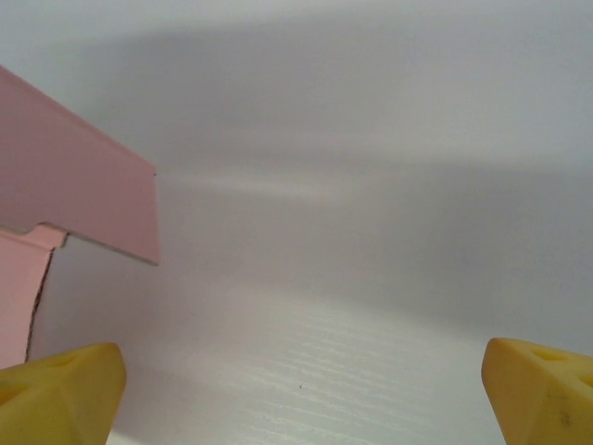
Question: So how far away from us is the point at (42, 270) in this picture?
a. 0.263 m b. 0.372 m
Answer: a

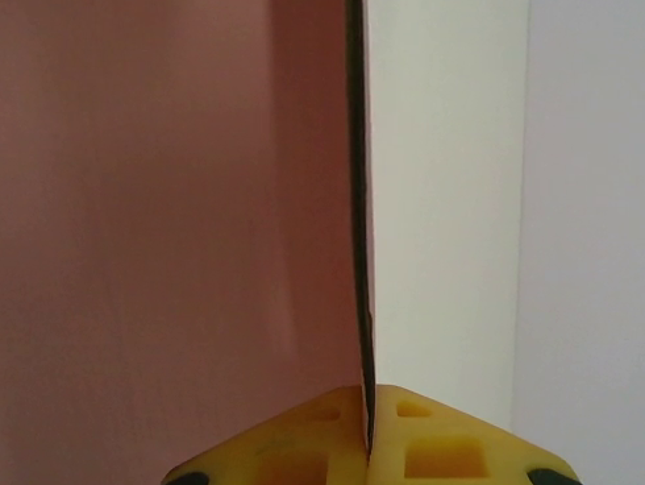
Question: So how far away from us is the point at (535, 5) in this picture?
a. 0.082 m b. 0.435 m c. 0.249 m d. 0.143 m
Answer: b

